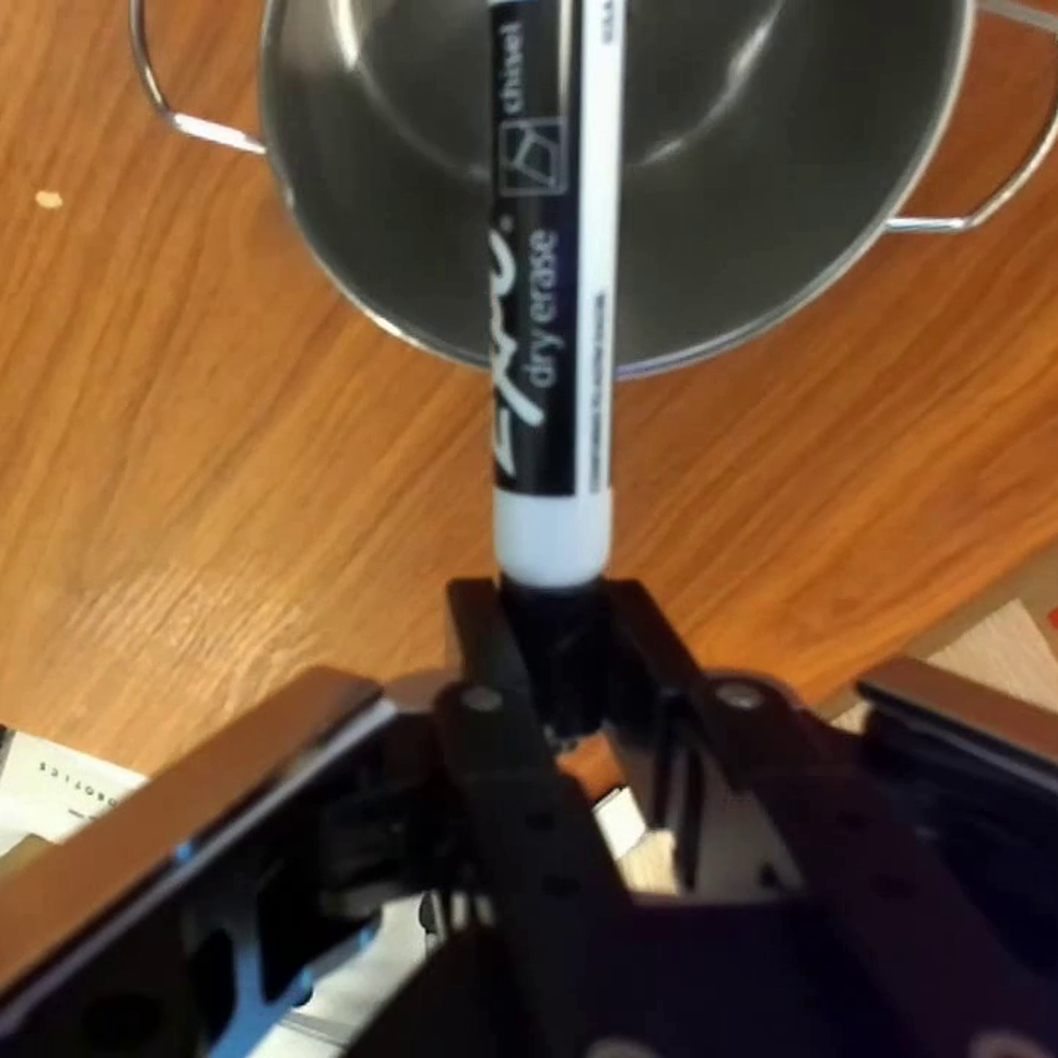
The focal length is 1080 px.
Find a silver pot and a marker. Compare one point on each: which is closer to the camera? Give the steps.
Silver pot: pixel (789, 90), depth ≈ 19.6 cm
Marker: pixel (534, 443), depth ≈ 15.1 cm
Comparison: 15.1 < 19.6
Closer to the camera: marker
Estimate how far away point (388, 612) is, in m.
0.325
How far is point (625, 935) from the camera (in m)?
0.081
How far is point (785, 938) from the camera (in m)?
0.087
